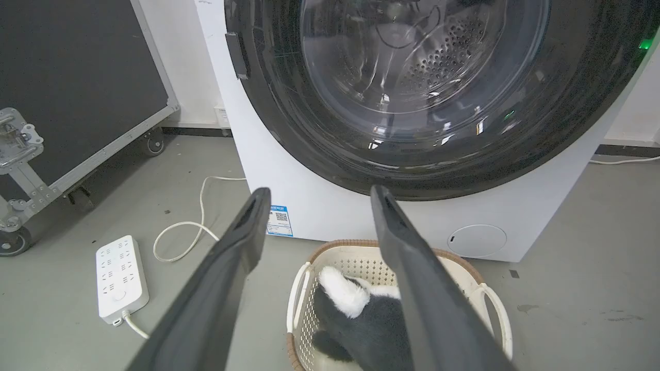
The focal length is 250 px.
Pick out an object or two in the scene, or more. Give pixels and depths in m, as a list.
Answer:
- washing machine [319,206]: 0.551 m
- black wheeled case [78,77]: 0.714 m

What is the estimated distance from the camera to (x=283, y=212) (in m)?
0.587

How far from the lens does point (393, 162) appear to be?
0.403 metres

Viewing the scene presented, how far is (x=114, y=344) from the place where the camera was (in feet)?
1.632

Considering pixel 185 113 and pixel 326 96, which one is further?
pixel 185 113

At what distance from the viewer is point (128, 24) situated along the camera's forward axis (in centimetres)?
85.6

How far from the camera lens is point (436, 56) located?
36.8 cm

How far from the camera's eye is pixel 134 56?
896 mm

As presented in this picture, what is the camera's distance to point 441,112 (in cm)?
40.6

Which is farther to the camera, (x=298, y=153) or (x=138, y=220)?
(x=138, y=220)

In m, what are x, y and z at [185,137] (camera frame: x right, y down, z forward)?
(-0.700, -0.209, 1.225)

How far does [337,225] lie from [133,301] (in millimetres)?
483

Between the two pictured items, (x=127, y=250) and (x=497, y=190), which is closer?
(x=497, y=190)

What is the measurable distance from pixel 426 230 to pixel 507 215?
0.497 feet

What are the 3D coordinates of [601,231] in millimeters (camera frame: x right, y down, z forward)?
(729, 136, 630)

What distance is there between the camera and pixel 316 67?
392 mm

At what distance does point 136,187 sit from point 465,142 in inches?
42.66

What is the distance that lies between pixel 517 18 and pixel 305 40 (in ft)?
0.928
